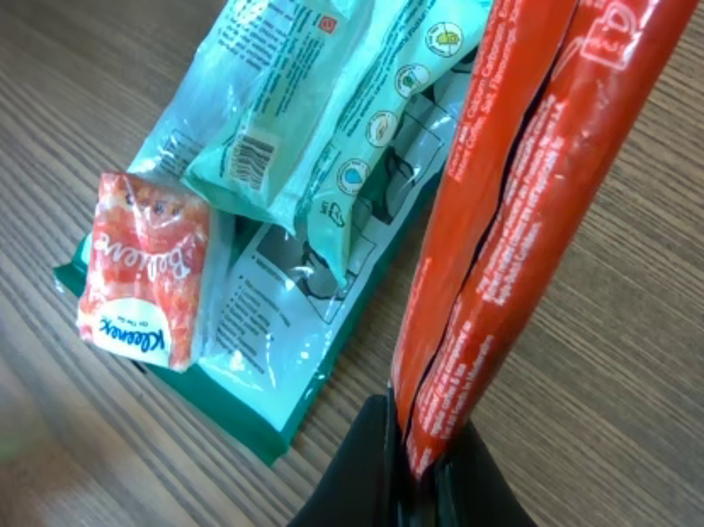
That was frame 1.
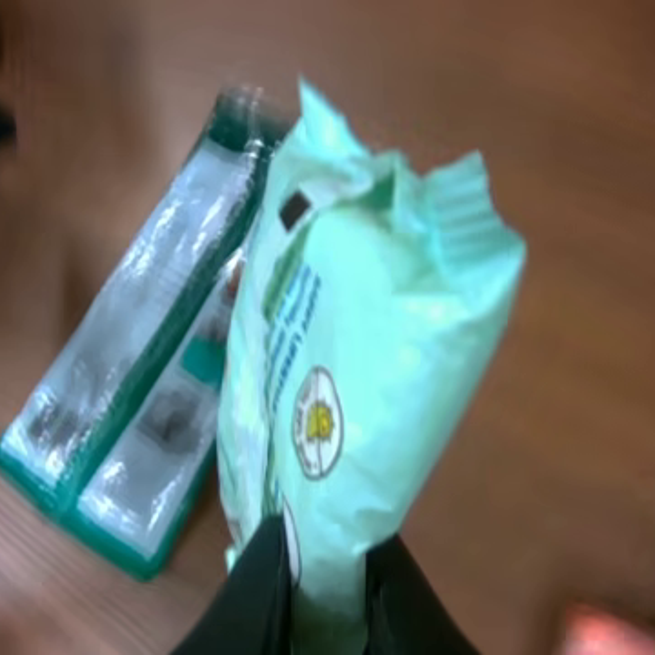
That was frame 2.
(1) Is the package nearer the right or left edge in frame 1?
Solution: Left.
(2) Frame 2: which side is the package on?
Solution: Left.
